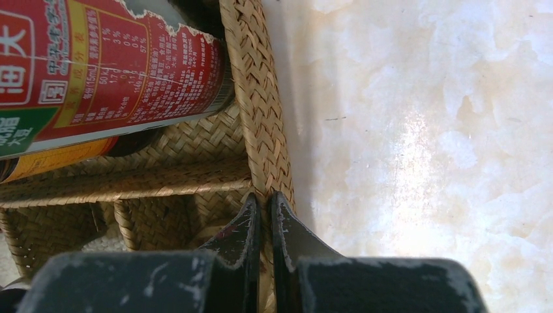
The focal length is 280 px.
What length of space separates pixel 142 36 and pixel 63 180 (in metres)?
0.15

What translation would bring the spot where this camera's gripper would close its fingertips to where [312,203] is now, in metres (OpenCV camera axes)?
(0.028, 0.010, 0.043)

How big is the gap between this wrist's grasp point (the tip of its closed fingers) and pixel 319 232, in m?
0.07

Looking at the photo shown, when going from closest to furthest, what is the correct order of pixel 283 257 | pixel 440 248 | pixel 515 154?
pixel 283 257 → pixel 515 154 → pixel 440 248

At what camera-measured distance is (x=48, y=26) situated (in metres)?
0.08

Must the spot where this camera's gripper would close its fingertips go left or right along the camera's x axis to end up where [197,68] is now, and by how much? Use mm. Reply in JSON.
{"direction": "left", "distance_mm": 34}

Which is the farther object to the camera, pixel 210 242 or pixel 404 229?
pixel 404 229

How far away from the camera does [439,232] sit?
0.18 m

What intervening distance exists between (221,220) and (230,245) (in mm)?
132

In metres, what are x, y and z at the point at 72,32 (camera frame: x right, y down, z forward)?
(-0.061, -0.038, 0.083)

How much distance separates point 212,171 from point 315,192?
0.07m

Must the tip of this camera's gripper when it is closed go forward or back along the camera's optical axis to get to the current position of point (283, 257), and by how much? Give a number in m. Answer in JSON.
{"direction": "back", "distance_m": 0.080}

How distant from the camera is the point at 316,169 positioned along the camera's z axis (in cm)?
18.6

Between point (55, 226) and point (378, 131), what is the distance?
23.0 cm

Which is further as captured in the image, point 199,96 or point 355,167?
point 355,167

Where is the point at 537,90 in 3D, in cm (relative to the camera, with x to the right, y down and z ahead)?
(14.0, -3.7, 15.0)

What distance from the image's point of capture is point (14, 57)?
0.235 ft

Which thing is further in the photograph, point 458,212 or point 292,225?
point 458,212

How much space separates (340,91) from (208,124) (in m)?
0.09

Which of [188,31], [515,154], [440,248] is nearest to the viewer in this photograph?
[188,31]

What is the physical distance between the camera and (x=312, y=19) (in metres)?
0.17

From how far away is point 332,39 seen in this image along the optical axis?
0.17 meters

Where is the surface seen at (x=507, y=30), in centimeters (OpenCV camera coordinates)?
(12.2, -6.7, 14.7)

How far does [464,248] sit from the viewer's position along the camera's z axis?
0.583 feet

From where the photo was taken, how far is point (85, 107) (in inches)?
3.74

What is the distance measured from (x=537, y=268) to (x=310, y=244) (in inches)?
7.12

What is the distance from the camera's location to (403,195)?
17.8 centimetres
